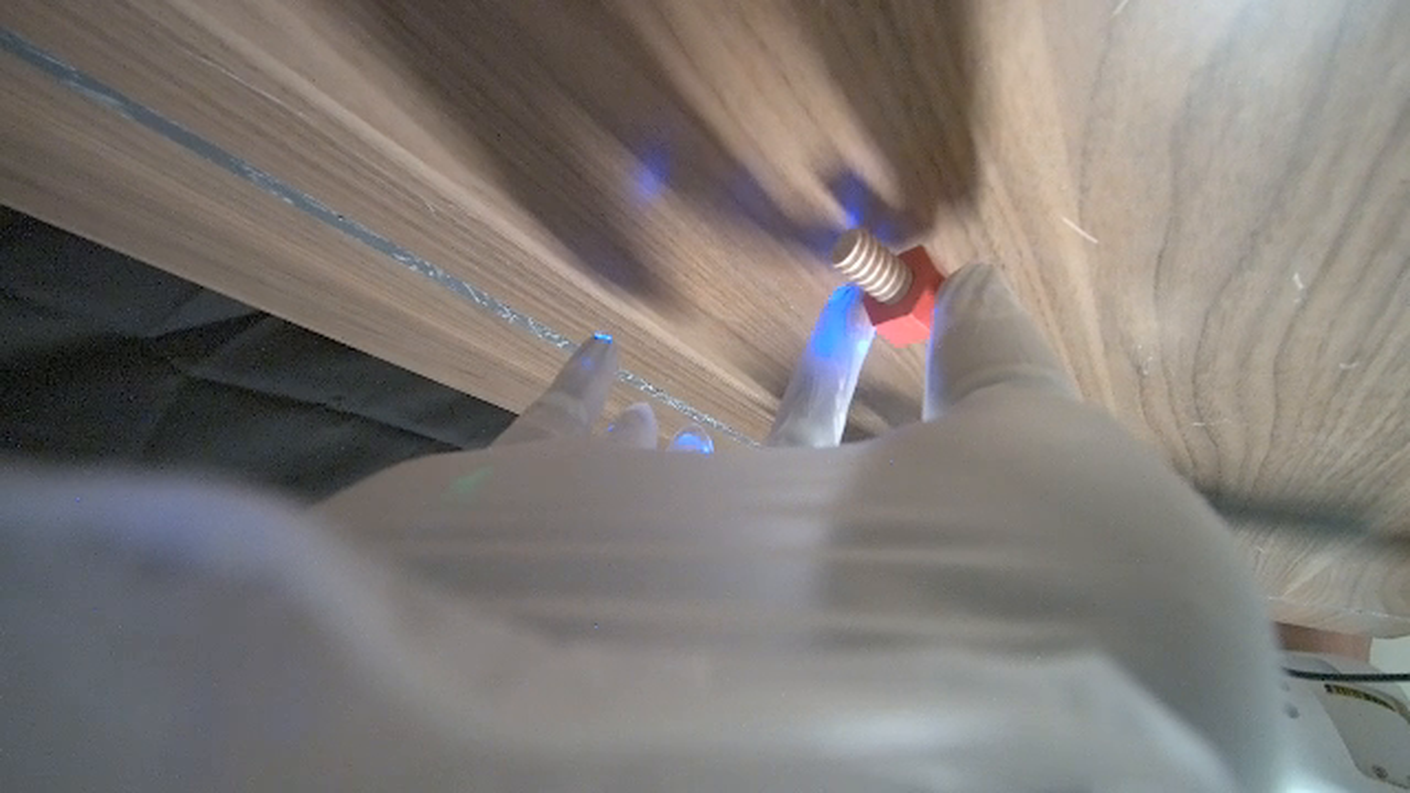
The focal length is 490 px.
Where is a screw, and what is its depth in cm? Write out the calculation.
Position in the image: (864, 261)
Endpoints: (840, 239), (902, 295)
Size in pixels = sqrt((902 - 840)^2 + (295 - 239)^2) = 84 px
Real size: about 2.1 cm
Depth = focal length * real size / size in pixels = 490 * 2.1 / 84 = 12.2 cm
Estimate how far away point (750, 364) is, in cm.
26.6
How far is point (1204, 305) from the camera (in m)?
0.146
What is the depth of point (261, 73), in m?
0.145
